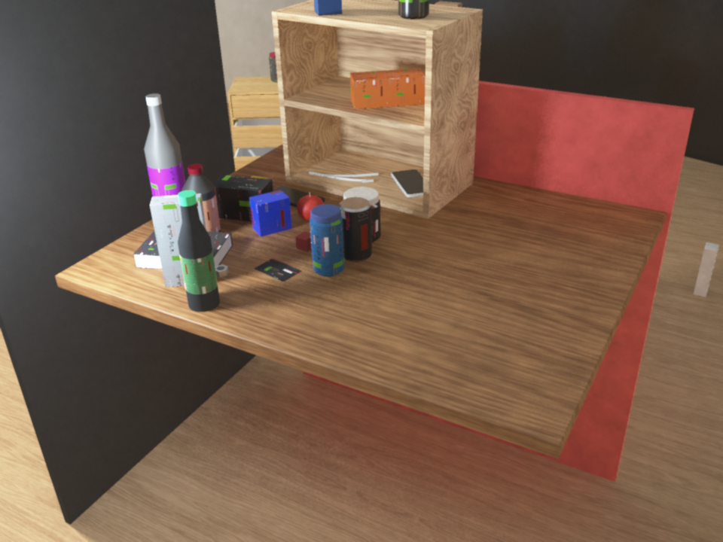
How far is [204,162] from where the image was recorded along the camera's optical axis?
7.237 ft

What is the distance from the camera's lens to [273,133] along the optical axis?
3.46 metres

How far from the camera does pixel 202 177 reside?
1.59m

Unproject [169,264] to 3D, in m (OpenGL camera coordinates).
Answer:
(-0.376, 0.013, -1.454)

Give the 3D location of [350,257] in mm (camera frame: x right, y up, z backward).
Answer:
(-23, 27, -1540)

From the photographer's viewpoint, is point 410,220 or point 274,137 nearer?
point 410,220

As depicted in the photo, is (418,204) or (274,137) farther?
(274,137)

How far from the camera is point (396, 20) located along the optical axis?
1.59m

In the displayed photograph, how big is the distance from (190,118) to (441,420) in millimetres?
1209

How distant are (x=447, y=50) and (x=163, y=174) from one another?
67.1 centimetres

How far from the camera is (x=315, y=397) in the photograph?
8.209ft

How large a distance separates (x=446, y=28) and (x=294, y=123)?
0.49 m

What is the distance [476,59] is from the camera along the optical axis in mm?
1699

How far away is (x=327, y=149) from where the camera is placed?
2.00 metres

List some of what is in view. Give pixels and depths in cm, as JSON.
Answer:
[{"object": "phone", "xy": [409, 182], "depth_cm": 183.3}, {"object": "jar", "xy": [327, 240], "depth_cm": 145.0}]

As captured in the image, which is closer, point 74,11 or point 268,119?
point 74,11

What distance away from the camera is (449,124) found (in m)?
1.68

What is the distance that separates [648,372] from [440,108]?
1.45 metres
